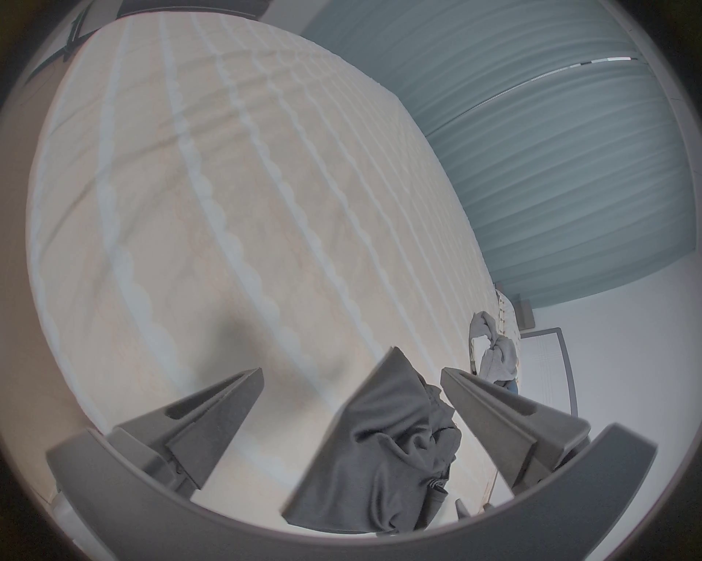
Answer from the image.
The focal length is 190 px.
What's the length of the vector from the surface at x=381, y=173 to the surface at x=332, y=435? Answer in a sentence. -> Measured point to point, the surface at x=381, y=173 and the surface at x=332, y=435 are 40.2 cm apart.
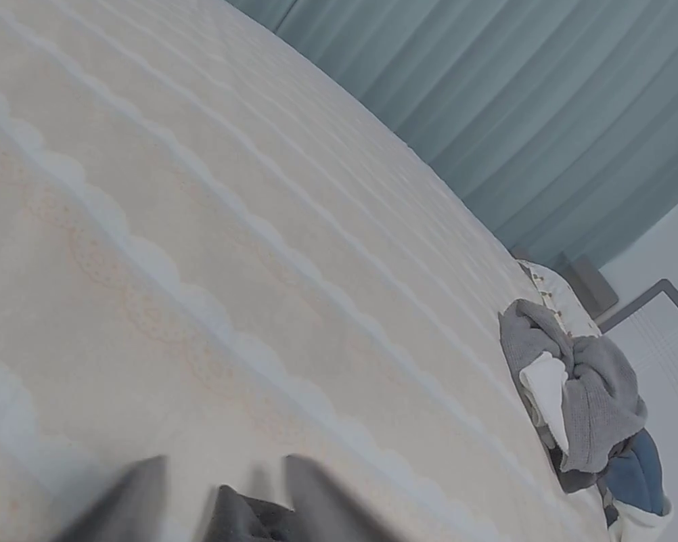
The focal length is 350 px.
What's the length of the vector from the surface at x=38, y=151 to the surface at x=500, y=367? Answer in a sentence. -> Measured point to point, the surface at x=38, y=151 and the surface at x=500, y=367 are 41.3 cm apart.
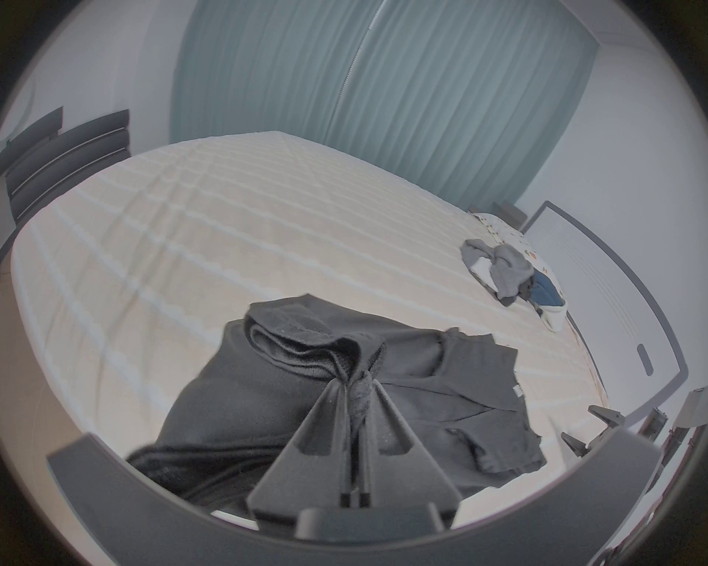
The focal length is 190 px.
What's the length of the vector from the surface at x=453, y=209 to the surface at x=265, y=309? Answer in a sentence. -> Measured point to point, the surface at x=453, y=209 and the surface at x=265, y=309 are 117.5 cm apart.
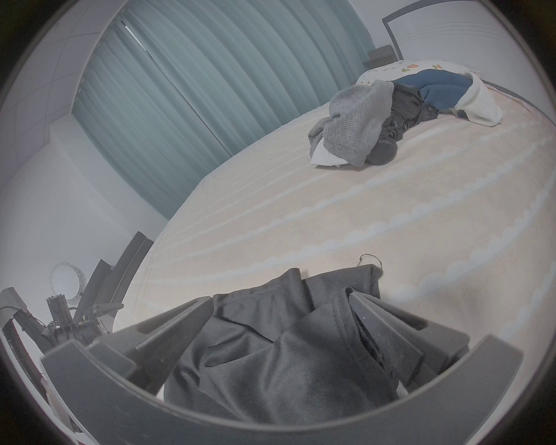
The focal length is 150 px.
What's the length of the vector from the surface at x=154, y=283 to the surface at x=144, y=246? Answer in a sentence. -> Measured point to point, the surface at x=154, y=283 and the surface at x=144, y=246 are 199.2 cm apart.
